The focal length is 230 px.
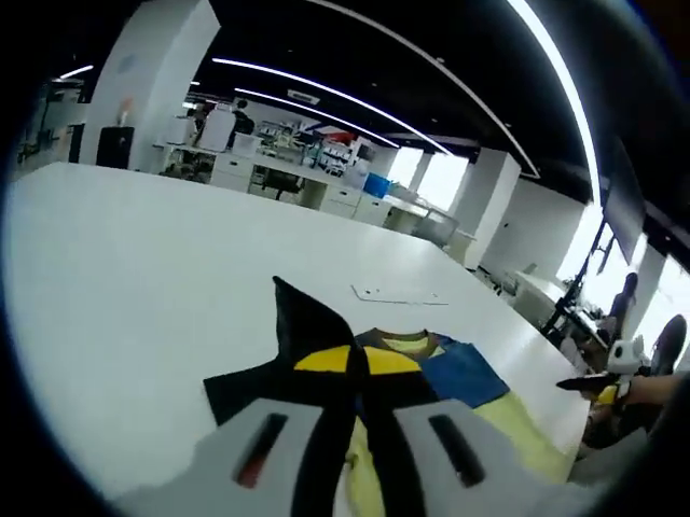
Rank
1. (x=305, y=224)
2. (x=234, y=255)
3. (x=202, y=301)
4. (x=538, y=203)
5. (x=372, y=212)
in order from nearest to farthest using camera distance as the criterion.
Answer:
(x=202, y=301) < (x=234, y=255) < (x=305, y=224) < (x=372, y=212) < (x=538, y=203)

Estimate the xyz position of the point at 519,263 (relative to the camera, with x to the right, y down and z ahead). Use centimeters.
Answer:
(358.6, 23.5, 402.6)

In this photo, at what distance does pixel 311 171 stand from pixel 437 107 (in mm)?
2886

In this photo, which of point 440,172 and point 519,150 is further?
point 440,172

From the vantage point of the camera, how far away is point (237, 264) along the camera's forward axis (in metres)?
0.393

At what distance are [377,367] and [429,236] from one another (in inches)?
112.74

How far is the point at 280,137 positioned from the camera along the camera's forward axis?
482.1 cm

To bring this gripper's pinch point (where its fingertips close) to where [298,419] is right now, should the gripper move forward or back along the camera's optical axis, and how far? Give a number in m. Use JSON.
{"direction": "back", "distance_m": 0.069}

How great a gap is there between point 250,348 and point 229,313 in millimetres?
67

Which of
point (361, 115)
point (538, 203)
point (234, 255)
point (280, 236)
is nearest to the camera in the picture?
point (234, 255)

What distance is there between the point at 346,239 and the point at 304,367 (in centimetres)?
67.9

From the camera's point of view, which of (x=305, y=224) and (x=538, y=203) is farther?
(x=538, y=203)

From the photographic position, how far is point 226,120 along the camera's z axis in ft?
5.263

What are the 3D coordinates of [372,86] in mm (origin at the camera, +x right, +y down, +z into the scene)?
(348, -3319, 3654)

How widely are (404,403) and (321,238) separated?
0.638 m

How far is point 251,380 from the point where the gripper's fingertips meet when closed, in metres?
0.163

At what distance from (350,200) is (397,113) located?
3.622m

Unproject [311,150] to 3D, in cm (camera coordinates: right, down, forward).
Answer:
(-113.0, -262.8, 534.7)

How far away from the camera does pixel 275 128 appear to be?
4950 mm

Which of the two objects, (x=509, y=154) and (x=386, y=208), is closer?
(x=386, y=208)

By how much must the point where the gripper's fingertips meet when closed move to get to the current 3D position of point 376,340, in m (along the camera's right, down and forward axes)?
(0.037, 0.090, 0.218)

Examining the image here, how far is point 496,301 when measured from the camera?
77.4 centimetres

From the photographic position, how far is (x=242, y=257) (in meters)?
0.417

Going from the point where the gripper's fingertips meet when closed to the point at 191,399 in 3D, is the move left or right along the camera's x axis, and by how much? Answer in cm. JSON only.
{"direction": "left", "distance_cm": 16.0}

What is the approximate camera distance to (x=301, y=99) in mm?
4996

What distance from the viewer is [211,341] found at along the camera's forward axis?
0.223 m

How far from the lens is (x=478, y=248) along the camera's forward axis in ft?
13.597
